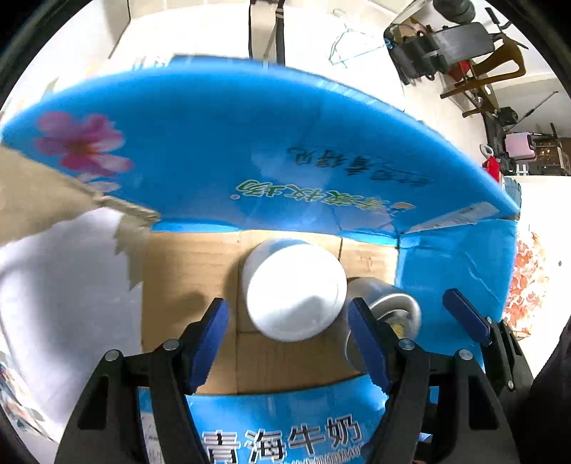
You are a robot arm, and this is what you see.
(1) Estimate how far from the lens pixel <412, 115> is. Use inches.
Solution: 42 inches.
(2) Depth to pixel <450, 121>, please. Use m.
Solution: 1.19 meters.
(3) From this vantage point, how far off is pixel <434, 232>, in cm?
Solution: 17 centimeters.
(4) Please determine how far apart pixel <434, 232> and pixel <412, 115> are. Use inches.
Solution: 54 inches.
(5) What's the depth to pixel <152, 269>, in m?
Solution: 0.15 meters.
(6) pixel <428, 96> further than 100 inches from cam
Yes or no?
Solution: No.
